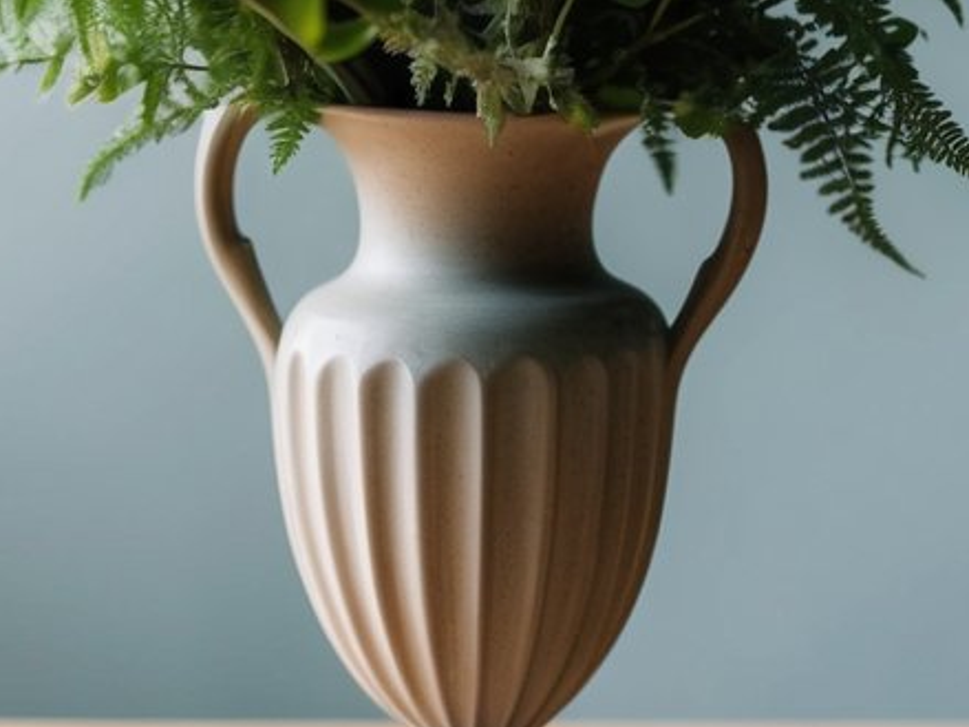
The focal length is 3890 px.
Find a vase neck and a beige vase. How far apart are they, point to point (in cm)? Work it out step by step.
Vase neck: pixel (475, 193), depth ≈ 118.4 cm
Beige vase: pixel (475, 511), depth ≈ 116.2 cm
Gap across the image ≈ 9.3 cm
Depth gap = 118.4 - 116.2 = 2.2 cm
Straight-line distance = √(gap across the image² + depth gap²) = √(9.3² + 2.2²) = 9.6 cm
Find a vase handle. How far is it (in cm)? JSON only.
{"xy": [725, 250], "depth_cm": 121.5}
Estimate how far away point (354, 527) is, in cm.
117.3
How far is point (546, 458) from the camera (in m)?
1.161
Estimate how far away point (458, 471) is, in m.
1.161
